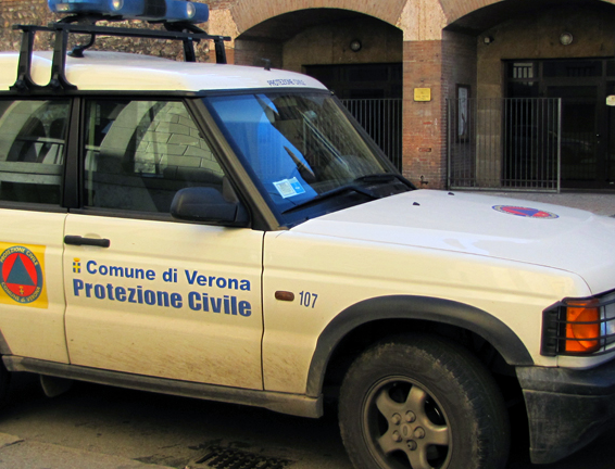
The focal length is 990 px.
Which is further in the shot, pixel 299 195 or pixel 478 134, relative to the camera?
pixel 478 134

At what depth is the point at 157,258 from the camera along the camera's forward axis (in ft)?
15.6

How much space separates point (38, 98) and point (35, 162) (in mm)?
341

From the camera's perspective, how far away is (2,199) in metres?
5.27

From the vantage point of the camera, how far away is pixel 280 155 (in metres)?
4.89

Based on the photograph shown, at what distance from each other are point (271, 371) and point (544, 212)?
168 centimetres

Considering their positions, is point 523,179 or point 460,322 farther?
point 523,179

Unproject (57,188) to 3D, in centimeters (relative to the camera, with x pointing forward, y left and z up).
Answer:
(510, 129, 24)

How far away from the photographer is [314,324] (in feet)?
14.5

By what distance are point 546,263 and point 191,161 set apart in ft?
5.75

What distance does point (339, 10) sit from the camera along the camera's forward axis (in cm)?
2291

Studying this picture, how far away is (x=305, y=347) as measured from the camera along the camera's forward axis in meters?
4.48

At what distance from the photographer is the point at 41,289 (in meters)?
5.08

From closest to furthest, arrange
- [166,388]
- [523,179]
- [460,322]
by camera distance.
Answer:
[460,322] < [166,388] < [523,179]

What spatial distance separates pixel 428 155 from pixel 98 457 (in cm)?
1688

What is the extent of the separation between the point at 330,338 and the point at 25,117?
6.97ft

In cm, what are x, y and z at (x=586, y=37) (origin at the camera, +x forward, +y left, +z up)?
(2146, -599, 424)

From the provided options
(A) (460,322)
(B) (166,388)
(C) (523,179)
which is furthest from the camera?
(C) (523,179)

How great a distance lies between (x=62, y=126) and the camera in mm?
5120

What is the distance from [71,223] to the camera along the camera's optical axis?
499cm

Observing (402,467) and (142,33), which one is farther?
(142,33)

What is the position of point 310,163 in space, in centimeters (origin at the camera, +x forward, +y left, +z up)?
(502, -1, 36)

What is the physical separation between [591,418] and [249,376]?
1545 millimetres
